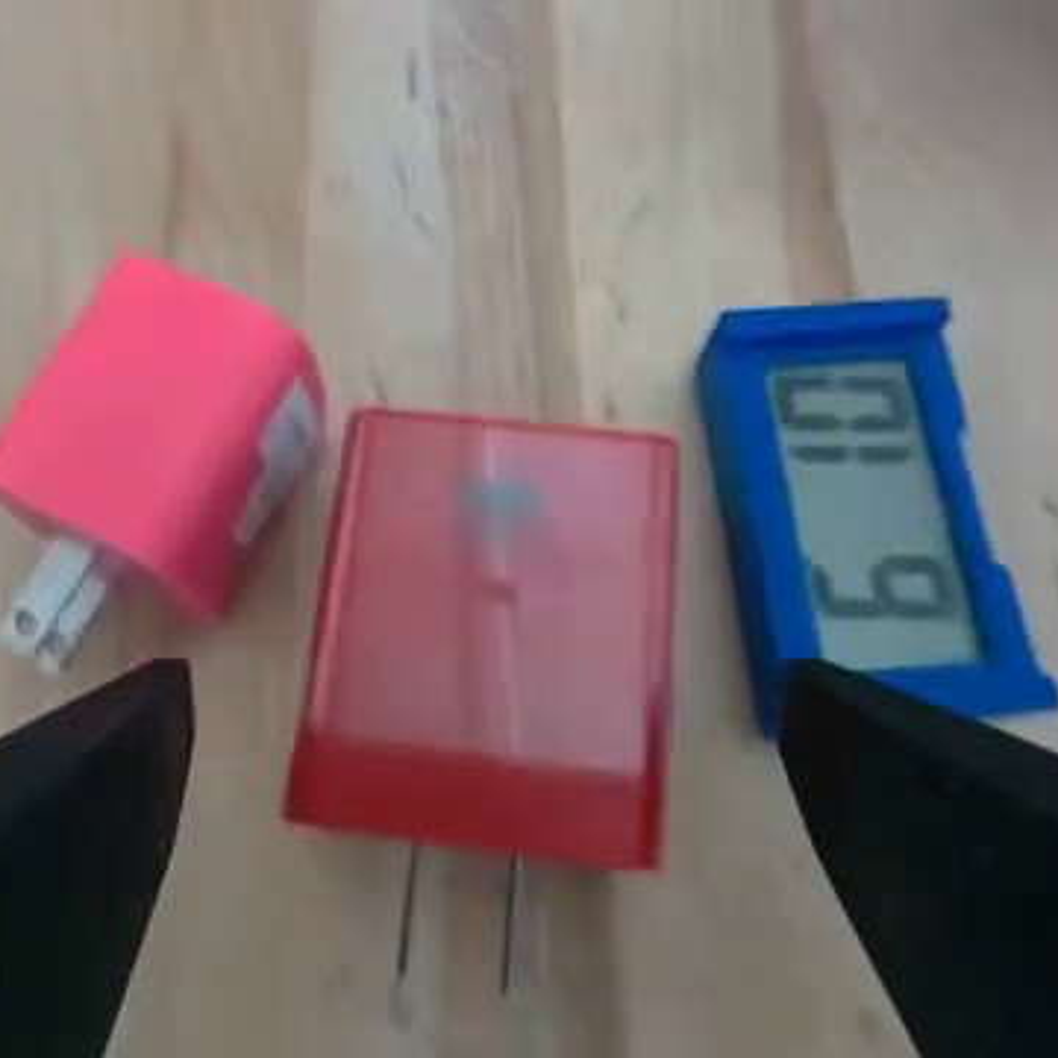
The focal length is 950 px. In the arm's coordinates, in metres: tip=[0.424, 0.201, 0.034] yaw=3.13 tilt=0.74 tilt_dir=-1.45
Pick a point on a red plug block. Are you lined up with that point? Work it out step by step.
Red plug block: at (492, 633)
Where the gripper would land, going straight down: (485, 700)
Offset right in the picture ≈ 0.001 m
Offset up in the picture ≈ 0.008 m
Picture right, in the arm's axes = (cos(yaw), sin(yaw)) = (cos(3.13), sin(3.13)) = (-1.000, 0.012)
Picture up, in the arm's axes = (-sin(yaw), cos(yaw)) = (-0.012, -1.000)
Move = offset right · picture right + offset up · picture up = 0.001 · (-1.000, 0.012) + 0.008 · (-0.012, -1.000) = (-0.001, -0.008) m
Goal = tip + move = (0.424, 0.201) + (-0.001, -0.008) = (0.423, 0.193) m
Length of the move = √((-0.001)² + (-0.008)²) = 0.008 m
Lined up (within 0.02 m)? 0.008 < 0.02, so yes
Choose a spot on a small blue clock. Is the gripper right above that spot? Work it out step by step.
Small blue clock: at (868, 501)
Where the gripper would land, going straight down: (485, 700)
Offset right in the picture ≈ 0.055 m
Offset up in the picture ≈ 0.031 m
Picture right, in the arm's axes = (cos(yaw), sin(yaw)) = (cos(3.13), sin(3.13)) = (-1.000, 0.012)
Picture up, in the arm's axes = (-sin(yaw), cos(yaw)) = (-0.012, -1.000)
Move = offset right · picture right + offset up · picture up = 0.055 · (-1.000, 0.012) + 0.031 · (-0.012, -1.000) = (-0.055, -0.030) m
Goal = tip + move = (0.424, 0.201) + (-0.055, -0.030) = (0.369, 0.171) m
Length of the move = √((-0.055)² + (-0.030)²) = 0.063 m
Lined up (within 0.02 m)? 0.063 ≥ 0.02, so no
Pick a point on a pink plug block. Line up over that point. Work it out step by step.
Pink plug block: at (154, 427)
Where the gripper would land, going straight down: (485, 700)
Offset right in the picture ≈ -0.040 m
Offset up in the picture ≈ 0.035 m
Picture right, in the arm's axes = (cos(yaw), sin(yaw)) = (cos(3.13), sin(3.13)) = (-1.000, 0.012)
Picture up, in the arm's axes = (-sin(yaw), cos(yaw)) = (-0.012, -1.000)
Move = offset right · picture right + offset up · picture up = -0.040 · (-1.000, 0.012) + 0.035 · (-0.012, -1.000) = (0.040, -0.035) m
Goal = tip + move = (0.424, 0.201) + (0.040, -0.035) = (0.464, 0.166) m
Length of the move = √(0.040² + (-0.035)²) = 0.053 m
Lined up to begin with (within 0.02 m)? 0.053 ≥ 0.02, so no
